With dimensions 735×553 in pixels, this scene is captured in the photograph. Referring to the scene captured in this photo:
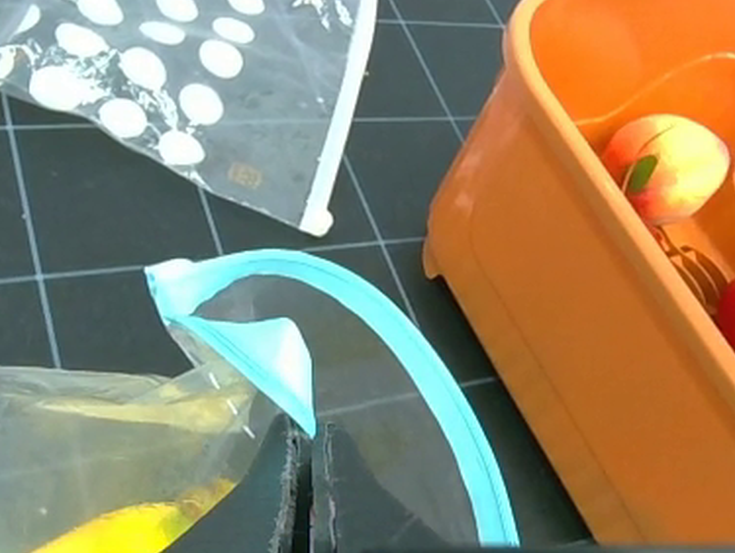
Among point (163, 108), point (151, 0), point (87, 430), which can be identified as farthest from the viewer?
point (151, 0)

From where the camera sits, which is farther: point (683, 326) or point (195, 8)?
point (195, 8)

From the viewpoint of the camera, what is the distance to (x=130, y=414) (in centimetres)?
35.5

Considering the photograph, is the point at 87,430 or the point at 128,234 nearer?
the point at 87,430

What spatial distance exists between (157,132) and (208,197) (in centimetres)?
5.2

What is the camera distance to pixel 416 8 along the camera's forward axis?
0.674 m

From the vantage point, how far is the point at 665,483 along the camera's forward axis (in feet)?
1.151

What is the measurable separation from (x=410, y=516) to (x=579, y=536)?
1.225 ft

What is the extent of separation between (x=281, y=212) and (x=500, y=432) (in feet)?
0.625

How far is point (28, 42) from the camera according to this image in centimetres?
46.5

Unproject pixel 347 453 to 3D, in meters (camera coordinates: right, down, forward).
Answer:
(-0.003, 0.030, 0.129)

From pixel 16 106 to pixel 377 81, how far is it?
10.31 inches

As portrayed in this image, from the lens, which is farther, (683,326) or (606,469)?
(606,469)

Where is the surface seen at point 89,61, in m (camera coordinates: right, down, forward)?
(-0.172, -0.132, 0.480)

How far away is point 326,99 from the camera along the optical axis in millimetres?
559

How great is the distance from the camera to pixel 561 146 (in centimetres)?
36.6

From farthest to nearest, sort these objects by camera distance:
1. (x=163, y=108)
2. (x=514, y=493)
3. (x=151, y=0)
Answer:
(x=151, y=0) → (x=163, y=108) → (x=514, y=493)

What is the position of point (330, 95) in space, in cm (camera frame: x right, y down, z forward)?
(-2.7, -12.8, 56.3)

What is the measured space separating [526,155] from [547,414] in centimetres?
13.9

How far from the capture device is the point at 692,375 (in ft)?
1.056

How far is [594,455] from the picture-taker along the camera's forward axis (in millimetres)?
391

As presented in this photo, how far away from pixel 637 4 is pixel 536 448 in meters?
0.269

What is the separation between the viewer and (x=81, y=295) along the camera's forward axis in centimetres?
40.8
